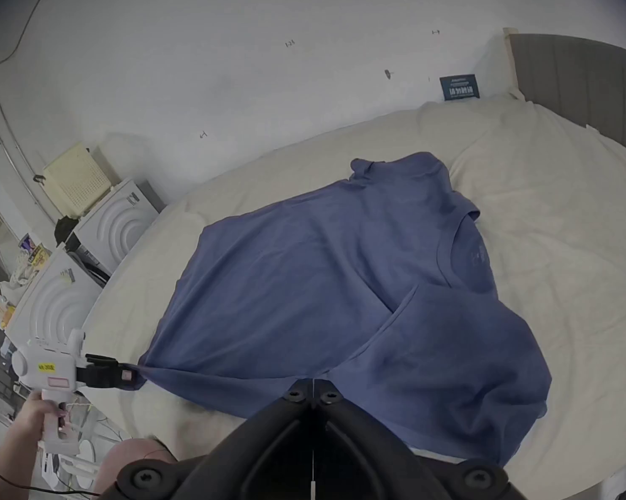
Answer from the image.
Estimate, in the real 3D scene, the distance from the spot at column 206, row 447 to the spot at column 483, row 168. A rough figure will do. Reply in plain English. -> Taking depth into account, the spot at column 206, row 447 and the spot at column 483, row 168 are 63 cm apart.
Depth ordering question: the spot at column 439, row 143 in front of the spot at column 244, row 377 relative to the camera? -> nope
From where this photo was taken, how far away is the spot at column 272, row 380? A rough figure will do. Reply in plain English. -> The camera sees the spot at column 272, row 380 at a depth of 25 cm.
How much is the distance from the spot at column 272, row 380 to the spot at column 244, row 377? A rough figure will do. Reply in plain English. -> The spot at column 272, row 380 and the spot at column 244, row 377 sit about 5 cm from each other.
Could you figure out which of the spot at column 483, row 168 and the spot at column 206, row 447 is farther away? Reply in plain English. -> When the spot at column 483, row 168 and the spot at column 206, row 447 are compared by camera distance, the farther is the spot at column 483, row 168.
